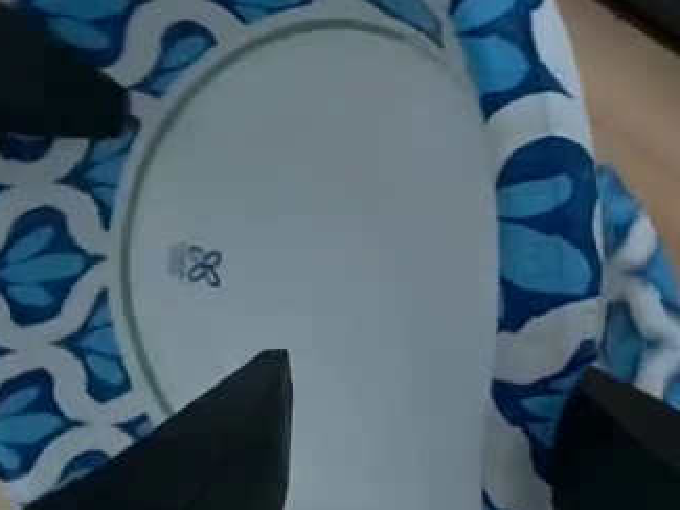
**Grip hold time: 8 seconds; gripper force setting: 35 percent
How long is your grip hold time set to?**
My grip hold time is set to 8 seconds.

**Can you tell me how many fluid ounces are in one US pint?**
There are 16 US fluid ounces in one US pint.

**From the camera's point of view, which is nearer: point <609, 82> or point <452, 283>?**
Point <452, 283>

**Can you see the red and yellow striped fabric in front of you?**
The fabric I see isn't red and yellow striped; it has a blue and white pattern.

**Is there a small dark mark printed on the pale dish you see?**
Yes, there is.

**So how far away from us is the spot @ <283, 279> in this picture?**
Around 0.157 m

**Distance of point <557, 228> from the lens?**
Around 0.089 m

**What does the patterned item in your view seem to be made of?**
Cloth or fabric.

